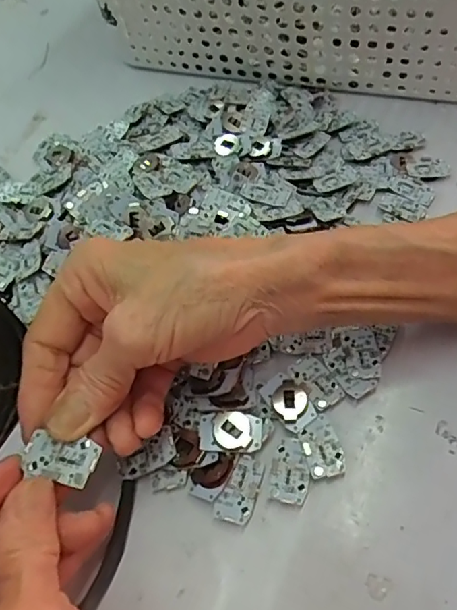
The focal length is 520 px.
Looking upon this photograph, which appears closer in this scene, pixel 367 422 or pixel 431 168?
pixel 367 422

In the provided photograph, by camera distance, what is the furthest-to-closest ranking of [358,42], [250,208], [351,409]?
[358,42] → [250,208] → [351,409]

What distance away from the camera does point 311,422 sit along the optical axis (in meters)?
0.26

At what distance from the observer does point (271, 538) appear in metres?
0.24

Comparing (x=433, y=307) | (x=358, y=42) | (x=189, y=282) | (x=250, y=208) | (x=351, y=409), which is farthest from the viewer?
(x=358, y=42)

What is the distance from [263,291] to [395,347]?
10.1 cm

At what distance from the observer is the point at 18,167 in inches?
15.59

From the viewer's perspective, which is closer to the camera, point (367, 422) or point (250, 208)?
point (367, 422)

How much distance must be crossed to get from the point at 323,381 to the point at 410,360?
4.8 centimetres

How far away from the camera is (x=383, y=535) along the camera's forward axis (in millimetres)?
233

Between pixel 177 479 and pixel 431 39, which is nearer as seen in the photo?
pixel 177 479

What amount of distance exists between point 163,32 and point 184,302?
0.963 ft

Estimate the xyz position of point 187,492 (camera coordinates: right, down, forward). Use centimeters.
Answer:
(-1.8, 8.6, 25.4)

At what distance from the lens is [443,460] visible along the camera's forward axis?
0.25 metres

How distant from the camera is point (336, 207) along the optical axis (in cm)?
31.9

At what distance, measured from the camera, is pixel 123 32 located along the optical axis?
1.371 ft

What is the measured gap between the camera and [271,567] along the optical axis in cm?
23.2

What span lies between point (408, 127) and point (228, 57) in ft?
0.50

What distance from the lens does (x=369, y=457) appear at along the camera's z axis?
0.25 meters

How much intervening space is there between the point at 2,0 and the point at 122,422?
525 mm

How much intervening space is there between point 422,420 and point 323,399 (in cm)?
5.0

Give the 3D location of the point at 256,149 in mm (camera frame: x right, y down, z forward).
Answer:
(19, -105, 347)

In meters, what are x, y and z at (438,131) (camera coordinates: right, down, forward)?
(0.152, -0.125, 0.358)
